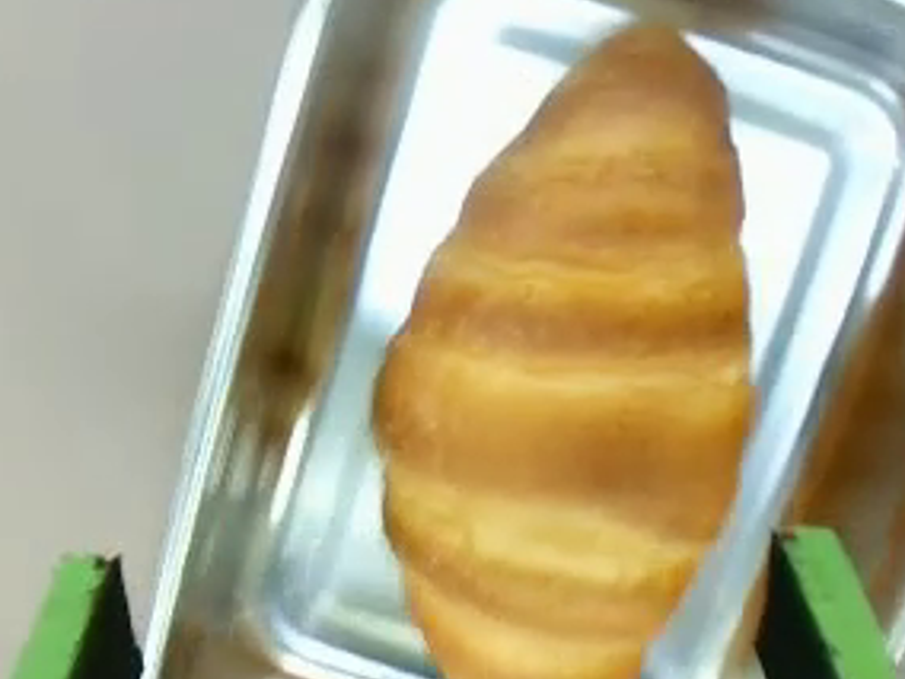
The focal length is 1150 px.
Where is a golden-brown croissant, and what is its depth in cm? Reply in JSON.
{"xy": [578, 374], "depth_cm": 18.6}
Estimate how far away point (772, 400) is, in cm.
22.9
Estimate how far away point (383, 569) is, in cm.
24.7
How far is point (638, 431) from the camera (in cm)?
18.5
